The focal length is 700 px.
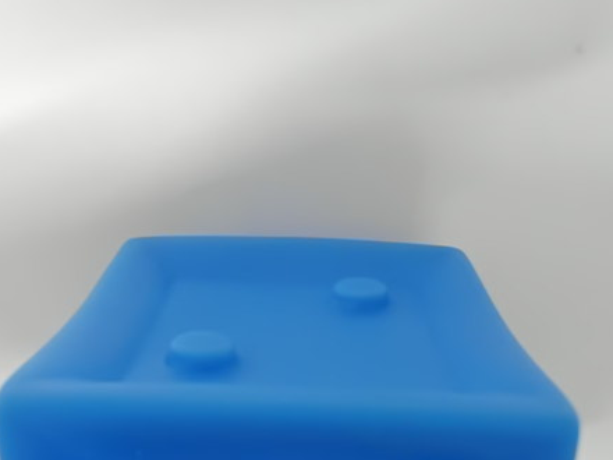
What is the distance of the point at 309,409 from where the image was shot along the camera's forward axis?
71mm

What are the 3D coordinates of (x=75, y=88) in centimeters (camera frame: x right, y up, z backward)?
(-3.8, 2.3, -11.7)

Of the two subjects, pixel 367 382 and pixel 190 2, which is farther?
pixel 190 2

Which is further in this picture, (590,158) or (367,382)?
(590,158)

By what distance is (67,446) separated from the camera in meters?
0.071

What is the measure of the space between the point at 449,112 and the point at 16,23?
0.234 feet

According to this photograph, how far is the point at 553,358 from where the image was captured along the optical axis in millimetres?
130

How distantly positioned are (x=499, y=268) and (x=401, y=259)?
0.090 feet

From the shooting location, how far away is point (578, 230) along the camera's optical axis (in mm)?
123

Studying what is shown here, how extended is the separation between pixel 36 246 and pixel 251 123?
44mm

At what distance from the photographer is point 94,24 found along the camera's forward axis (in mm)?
114

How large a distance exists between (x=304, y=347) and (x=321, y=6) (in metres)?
0.058

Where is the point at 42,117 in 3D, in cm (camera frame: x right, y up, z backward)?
(-4.4, 1.9, -11.8)

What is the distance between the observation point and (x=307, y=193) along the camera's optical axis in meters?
0.122

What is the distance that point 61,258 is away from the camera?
125 mm

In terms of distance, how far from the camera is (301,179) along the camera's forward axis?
121 millimetres

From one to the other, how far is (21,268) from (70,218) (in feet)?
0.044

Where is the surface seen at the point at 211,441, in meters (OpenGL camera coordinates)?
(-0.010, -0.021, -0.071)

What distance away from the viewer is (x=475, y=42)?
115mm

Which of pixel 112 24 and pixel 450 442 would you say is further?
pixel 112 24

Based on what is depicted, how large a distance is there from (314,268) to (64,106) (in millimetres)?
51
